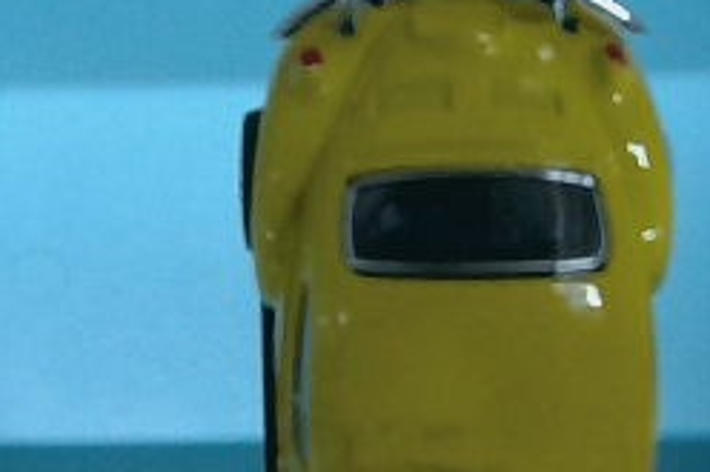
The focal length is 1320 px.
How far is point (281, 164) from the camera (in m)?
0.14
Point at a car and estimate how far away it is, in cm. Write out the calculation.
Position in the image: (456, 153)
Endpoints: (267, 369), (654, 369)
Size in the image = 654 - 267 = 387 px
Physical size: about 4.2 cm
Depth = focal length * physical size / size in the image = 1320 * 4.2 / 387 = 14.3 cm
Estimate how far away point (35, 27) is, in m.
0.33
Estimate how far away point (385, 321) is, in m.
0.14
